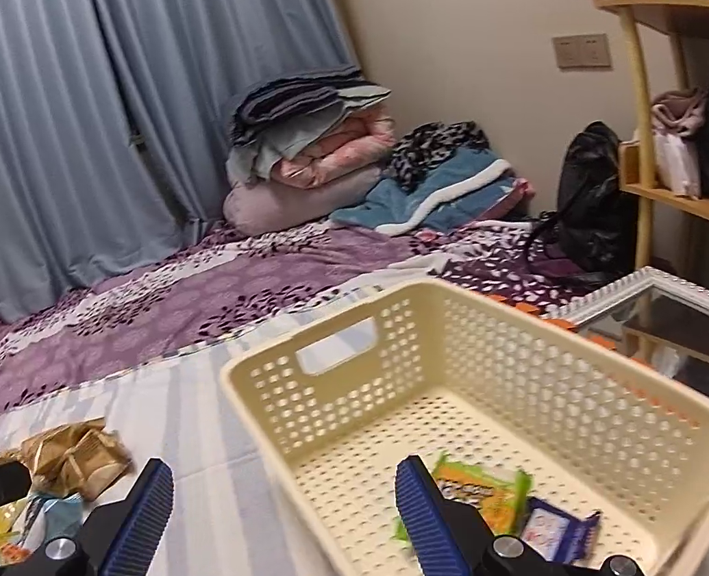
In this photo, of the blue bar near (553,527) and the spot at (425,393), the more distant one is the spot at (425,393).
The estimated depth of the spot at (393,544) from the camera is 23.6 centimeters.
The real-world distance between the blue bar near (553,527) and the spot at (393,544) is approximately 10.5 centimeters.
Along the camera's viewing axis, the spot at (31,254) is 125.7 centimeters out.
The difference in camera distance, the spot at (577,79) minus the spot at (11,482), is 74.7 centimeters.
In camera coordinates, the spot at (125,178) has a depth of 137.9 centimeters.
